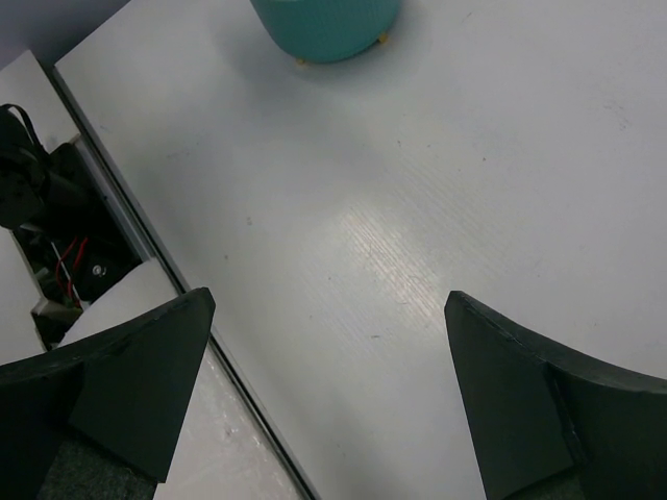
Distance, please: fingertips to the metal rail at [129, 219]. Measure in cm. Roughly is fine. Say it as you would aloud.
Thirty-six centimetres
